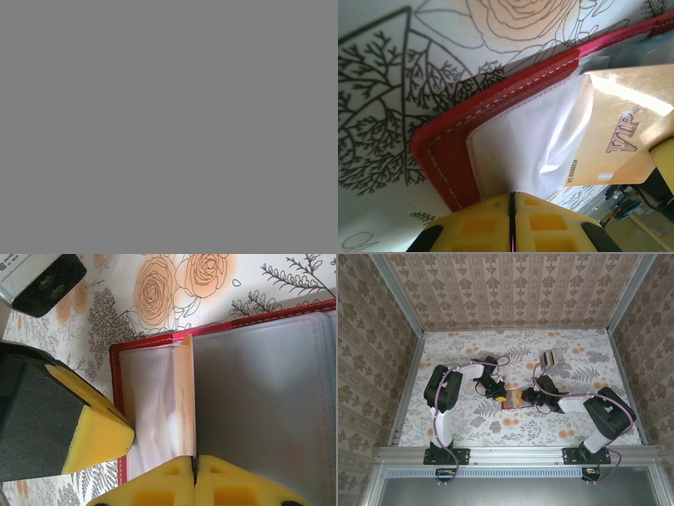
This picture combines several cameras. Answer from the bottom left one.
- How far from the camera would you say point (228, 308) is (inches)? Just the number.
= 4.6
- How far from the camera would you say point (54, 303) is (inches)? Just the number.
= 6.6
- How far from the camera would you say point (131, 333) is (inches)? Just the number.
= 7.1
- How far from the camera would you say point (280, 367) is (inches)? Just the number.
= 3.6
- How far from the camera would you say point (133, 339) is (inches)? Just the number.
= 7.0
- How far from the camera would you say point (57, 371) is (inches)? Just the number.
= 6.1
